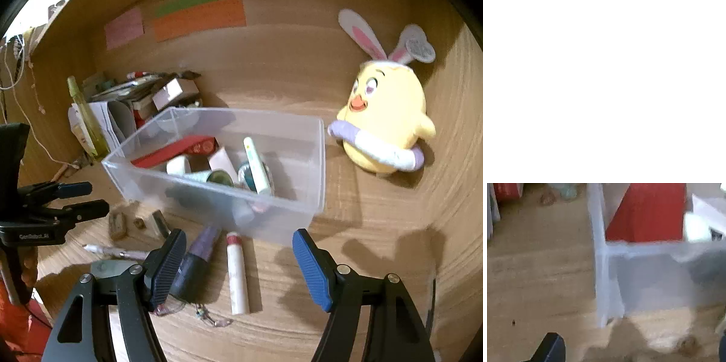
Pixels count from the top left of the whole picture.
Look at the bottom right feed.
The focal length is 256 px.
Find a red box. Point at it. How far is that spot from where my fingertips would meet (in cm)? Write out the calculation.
Where the fingertips would meet: pixel (642, 336), depth ≈ 13.1 cm
Red box: pixel (647, 210), depth ≈ 20.4 cm
Ahead = object depth − fingertip depth = 20.4 − 13.1 = 7.3 cm
Right of the fingertips ≈ 0.5 cm
Down from the fingertips ≈ -8.4 cm
Distance = √(ahead² + right² + down²) = √(7.3² + 0.5² + (-8.4)²) = 11.1 cm
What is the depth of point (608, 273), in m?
0.13
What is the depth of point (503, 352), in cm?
15.4
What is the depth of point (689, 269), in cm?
15.0
